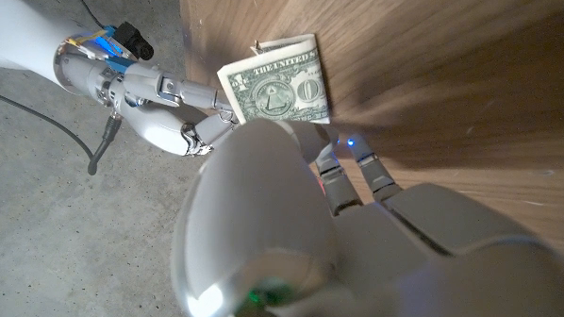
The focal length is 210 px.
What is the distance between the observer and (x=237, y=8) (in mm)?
185

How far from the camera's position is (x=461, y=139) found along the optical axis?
0.13m

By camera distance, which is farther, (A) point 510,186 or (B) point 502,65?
(A) point 510,186

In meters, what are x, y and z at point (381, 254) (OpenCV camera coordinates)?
(0.026, 0.023, 0.056)

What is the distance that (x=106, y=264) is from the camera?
71.4 cm

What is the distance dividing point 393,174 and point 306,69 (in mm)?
116

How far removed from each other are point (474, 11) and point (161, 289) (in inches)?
40.06

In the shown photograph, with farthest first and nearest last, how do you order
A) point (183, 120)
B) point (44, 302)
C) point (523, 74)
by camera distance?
point (44, 302) → point (183, 120) → point (523, 74)

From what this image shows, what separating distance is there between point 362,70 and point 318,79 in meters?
0.03

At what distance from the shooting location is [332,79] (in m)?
0.17

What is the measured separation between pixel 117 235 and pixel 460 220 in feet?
3.16

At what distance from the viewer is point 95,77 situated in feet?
0.85

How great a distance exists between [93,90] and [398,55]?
1.126 feet

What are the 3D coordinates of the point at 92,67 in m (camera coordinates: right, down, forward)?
(-0.241, -0.106, 0.262)

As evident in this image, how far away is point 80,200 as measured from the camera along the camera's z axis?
2.283 ft

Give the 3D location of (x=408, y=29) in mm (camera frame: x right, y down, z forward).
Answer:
(62, -58, 107)

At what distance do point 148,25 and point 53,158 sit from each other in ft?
1.80

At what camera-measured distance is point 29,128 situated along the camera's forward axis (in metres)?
0.66

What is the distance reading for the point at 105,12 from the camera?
0.75 meters

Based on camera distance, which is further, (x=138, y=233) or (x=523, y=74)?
(x=138, y=233)

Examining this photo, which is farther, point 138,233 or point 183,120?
point 138,233

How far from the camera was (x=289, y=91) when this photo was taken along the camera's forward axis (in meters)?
0.17

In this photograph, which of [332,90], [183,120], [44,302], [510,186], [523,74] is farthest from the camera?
[44,302]
